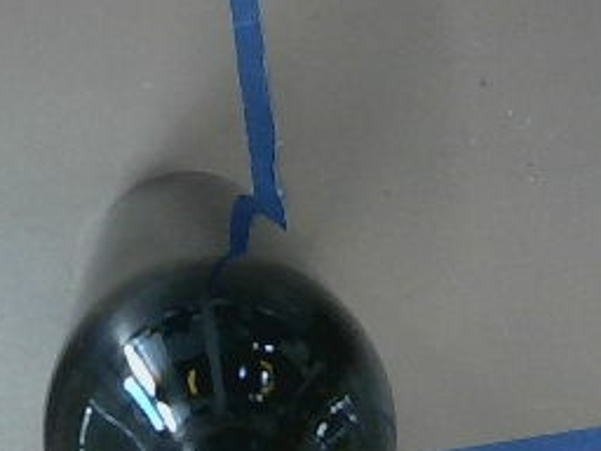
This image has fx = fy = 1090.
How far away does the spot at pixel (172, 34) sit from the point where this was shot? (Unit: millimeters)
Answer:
354mm from the camera.
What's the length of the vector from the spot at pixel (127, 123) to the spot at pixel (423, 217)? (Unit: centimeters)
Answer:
roughly 10.6cm
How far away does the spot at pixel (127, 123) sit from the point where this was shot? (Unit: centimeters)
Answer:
Somewhere near 35.8cm.
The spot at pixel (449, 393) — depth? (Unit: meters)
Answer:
0.394m from the camera.
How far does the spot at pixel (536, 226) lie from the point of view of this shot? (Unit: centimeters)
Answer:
Its depth is about 38.7cm.
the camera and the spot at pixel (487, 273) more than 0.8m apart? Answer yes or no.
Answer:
No.
